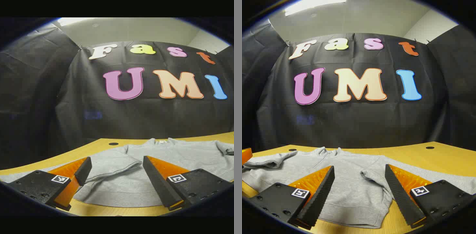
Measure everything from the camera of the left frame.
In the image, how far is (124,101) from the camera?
78.4 cm

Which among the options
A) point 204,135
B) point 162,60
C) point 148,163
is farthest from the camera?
point 162,60

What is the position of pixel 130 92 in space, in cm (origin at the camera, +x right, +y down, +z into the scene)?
(10.1, -20.8, 75.7)

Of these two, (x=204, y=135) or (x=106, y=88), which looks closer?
(x=204, y=135)

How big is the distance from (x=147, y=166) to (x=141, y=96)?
0.681m

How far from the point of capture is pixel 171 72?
2.185 ft

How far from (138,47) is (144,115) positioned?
752 mm

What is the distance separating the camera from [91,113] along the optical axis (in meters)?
0.799

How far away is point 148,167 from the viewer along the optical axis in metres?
0.119

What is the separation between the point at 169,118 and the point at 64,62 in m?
1.042

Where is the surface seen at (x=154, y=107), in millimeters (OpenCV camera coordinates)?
(266, -83, 712)

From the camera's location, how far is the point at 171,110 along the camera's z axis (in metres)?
0.661

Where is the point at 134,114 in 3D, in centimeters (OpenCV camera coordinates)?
(12.7, -2.4, 76.4)

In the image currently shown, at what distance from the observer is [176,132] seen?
0.639 meters

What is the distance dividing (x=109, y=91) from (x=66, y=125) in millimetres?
466

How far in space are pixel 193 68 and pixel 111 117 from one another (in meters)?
0.846

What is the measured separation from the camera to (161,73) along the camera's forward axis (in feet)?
2.276

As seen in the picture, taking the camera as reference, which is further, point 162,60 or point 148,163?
point 162,60

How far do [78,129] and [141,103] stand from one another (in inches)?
21.12

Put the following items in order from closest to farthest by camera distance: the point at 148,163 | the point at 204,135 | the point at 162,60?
the point at 148,163
the point at 204,135
the point at 162,60

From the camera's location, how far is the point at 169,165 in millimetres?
102

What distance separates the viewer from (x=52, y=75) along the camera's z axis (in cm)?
65.9

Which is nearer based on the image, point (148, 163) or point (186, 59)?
point (148, 163)
